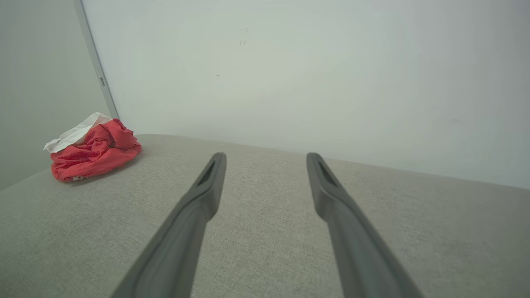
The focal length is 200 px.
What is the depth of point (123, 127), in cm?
42.7
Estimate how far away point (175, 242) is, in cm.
6.4
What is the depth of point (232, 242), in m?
0.249
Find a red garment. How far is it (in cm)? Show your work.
Pixel: (109, 148)
Endpoints: (52, 173), (133, 133)
Size in pixels = √((133 − 52)² + (173 − 133)²) = 90 px
True size ≈ 17.3 cm
Distance = focal length × true size ÷ size in pixels = 200 × 17.3 ÷ 90 = 38.4 cm
